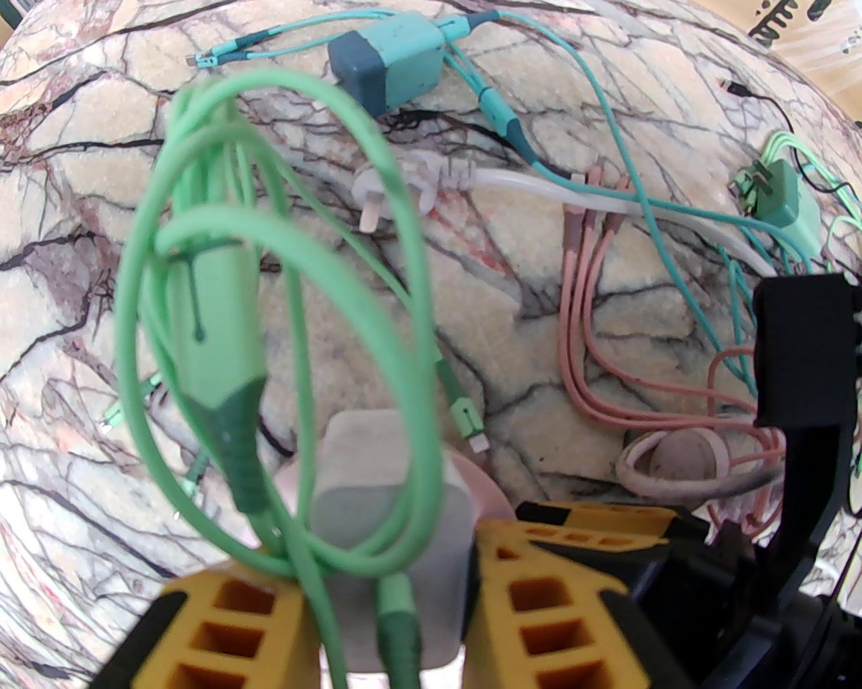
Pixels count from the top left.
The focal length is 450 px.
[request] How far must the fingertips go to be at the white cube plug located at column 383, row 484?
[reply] 24 mm
